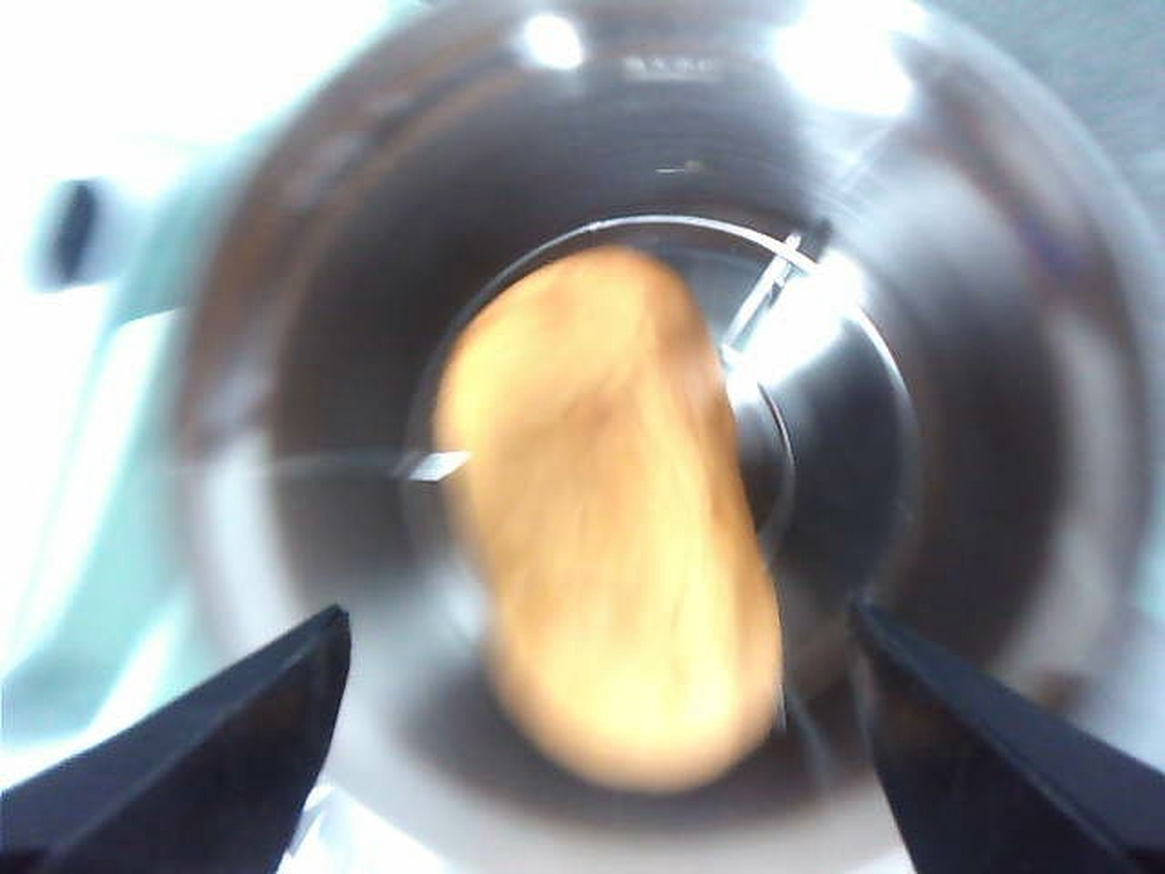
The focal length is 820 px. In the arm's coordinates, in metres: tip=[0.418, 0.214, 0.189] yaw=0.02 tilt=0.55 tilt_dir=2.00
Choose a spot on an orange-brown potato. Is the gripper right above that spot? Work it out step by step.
Orange-brown potato: pixel (605, 523)
Spot straight below the gripper: (621, 623)
Offset right in the image: about -0.003 m
Offset up in the image: about 0.016 m
Image right, in the arm's axes = (cos(yaw), sin(yaw)) = (cos(0.02), sin(0.02)) = (1.000, 0.020)
Image up, in the arm's axes = (-sin(yaw), cos(yaw)) = (-0.020, 1.000)
Move = offset right * image right + offset up * image up = -0.003 * (1.000, 0.020) + 0.016 * (-0.020, 1.000) = (-0.003, 0.016) m
Goal = tip + move = (0.418, 0.214) + (-0.003, 0.016) = (0.415, 0.230) m
Distance to move = sqrt((-0.003)^2 + 0.016^2) = 0.016 m
Lined up (within 0.02 m)? 0.016 < 0.02, so yes
